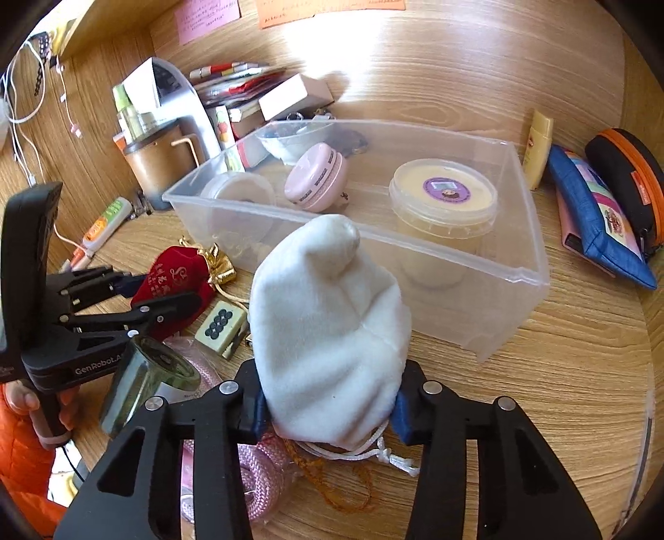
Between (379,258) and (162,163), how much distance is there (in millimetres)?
312

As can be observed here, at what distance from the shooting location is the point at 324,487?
9.8cm

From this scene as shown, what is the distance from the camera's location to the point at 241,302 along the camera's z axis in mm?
185

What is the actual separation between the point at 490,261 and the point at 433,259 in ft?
0.077

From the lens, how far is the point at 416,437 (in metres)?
0.063

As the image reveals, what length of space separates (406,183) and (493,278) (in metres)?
0.082

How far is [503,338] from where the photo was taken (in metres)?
0.106

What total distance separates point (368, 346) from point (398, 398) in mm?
22

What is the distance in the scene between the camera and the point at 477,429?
60mm

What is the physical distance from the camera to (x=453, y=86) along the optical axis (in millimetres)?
228

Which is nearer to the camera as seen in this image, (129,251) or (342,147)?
(342,147)

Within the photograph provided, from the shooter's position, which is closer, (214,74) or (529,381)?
(529,381)

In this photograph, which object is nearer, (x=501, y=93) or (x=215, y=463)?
(x=215, y=463)

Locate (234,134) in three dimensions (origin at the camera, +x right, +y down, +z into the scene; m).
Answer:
(-0.123, -0.185, 0.284)

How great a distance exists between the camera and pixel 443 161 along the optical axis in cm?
15.0

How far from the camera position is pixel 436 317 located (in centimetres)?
12.8

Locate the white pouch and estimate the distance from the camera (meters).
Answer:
[328, 328], 0.078 meters

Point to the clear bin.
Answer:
(519, 274)

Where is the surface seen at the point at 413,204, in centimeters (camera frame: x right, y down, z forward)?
(4.6, -3.8, 12.8)
